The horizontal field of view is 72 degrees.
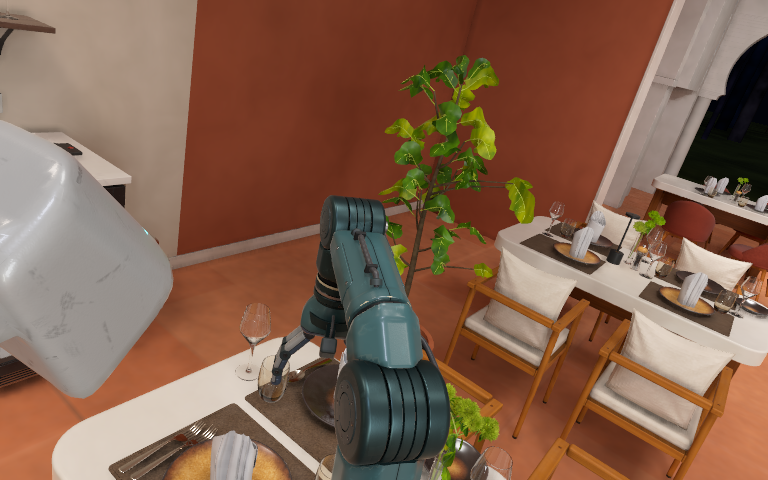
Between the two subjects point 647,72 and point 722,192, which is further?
point 722,192

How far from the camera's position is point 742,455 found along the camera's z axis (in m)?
2.91

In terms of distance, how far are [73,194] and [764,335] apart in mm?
3148

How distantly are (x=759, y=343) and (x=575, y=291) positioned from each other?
0.96 m

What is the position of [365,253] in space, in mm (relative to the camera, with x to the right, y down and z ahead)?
(-19, 14, 534)

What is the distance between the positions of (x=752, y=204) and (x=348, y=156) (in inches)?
188.55

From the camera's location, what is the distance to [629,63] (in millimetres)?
4201

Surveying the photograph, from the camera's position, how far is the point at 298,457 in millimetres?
1253

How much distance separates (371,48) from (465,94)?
79.06 inches

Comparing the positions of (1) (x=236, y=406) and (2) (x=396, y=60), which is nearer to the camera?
(1) (x=236, y=406)

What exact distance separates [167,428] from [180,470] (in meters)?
0.15

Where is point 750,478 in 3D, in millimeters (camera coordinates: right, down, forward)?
(1906, 1240, 2743)

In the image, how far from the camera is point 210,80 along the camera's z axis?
302.3 cm

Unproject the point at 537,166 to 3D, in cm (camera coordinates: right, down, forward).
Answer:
(139.7, -66.9, 480.1)

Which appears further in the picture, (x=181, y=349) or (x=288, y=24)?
(x=288, y=24)

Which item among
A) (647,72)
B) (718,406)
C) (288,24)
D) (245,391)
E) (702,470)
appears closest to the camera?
(245,391)

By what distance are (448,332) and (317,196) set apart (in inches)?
61.15

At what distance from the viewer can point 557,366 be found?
2839 mm

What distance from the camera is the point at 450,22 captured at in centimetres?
466.2

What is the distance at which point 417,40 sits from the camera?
4393mm

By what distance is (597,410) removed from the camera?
2349 mm

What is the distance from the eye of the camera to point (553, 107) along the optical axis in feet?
15.15

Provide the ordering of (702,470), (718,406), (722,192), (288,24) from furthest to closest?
(722,192)
(288,24)
(702,470)
(718,406)
